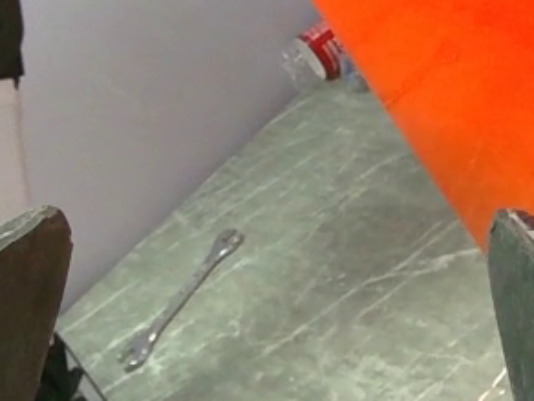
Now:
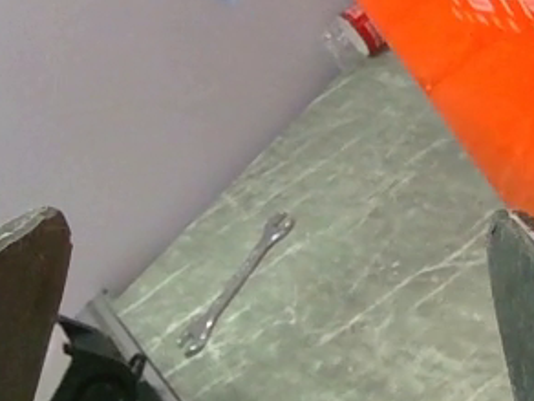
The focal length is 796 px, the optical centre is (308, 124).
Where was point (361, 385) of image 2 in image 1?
[301, 395]
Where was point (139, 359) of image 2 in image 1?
[78, 373]
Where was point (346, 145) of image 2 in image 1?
[299, 163]
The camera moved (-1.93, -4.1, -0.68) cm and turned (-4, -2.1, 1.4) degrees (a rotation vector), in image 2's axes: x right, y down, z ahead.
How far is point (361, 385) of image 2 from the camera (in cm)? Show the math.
Match in image 1: (301, 395)
Lens distortion: small
Without the rotation = (301, 395) rotated by (4, 2.1, -1.4) degrees = (336, 334)
Shift in y = 334 - 385 = -51 px
Pixels from centre = 334 - 124 = 210 px
Depth = (focal length × move down - pixels from centre × move ahead) / shift = (796 × (-4.1) - 210 × (-0.68)) / (-51) = (-3263.6 - (-142.8)) / (-51) = -3120.8 / (-51) = 61.2 cm
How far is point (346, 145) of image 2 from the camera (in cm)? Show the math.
Match in image 1: (299, 163)
Lens distortion: small
Without the rotation = (299, 163) rotated by (4, 2.1, -1.4) degrees = (328, 107)
Shift in y = 107 - 145 = -38 px
Pixels from centre = 107 - 124 = -17 px
Depth = (focal length × move down - pixels from centre × move ahead) / shift = (796 × (-4.1) - (-17) × (-0.68)) / (-38) = (-3263.6 - 11.56) / (-38) = -3275.16 / (-38) = 86.2 cm
